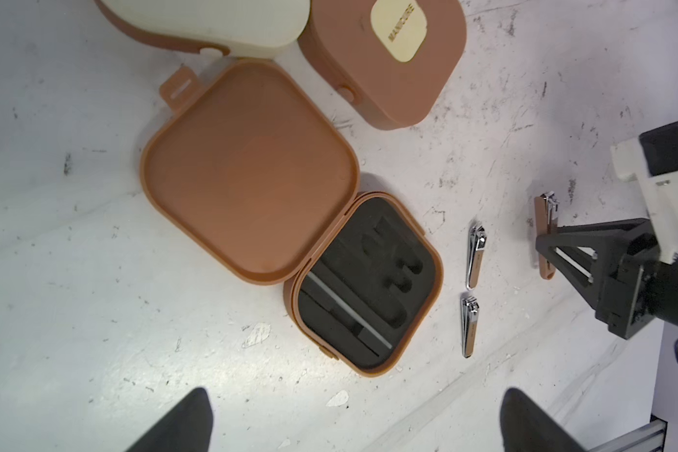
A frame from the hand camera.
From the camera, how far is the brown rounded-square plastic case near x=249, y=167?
about 20.0 cm
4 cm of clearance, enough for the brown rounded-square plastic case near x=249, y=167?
no
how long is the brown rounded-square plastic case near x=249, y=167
about 22.9 cm
